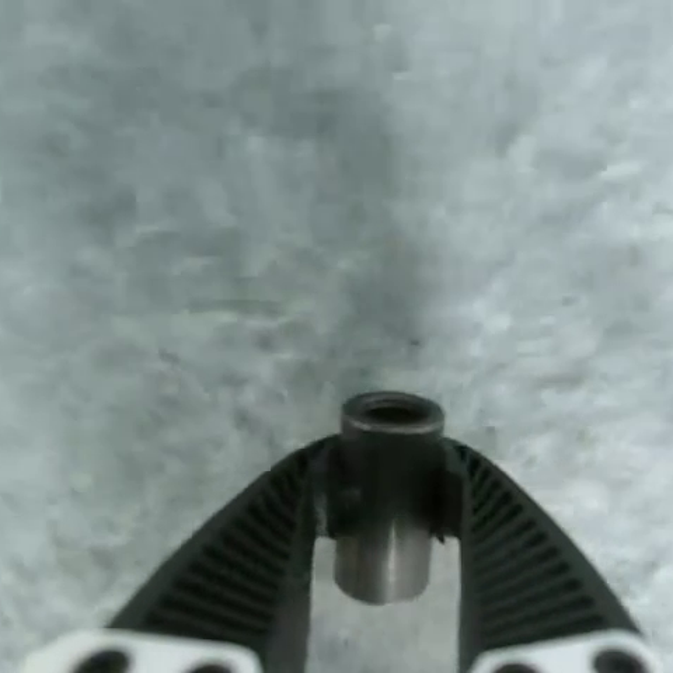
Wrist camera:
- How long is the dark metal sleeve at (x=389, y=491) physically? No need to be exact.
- 4 cm.
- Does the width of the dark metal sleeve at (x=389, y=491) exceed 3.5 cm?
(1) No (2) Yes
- 1
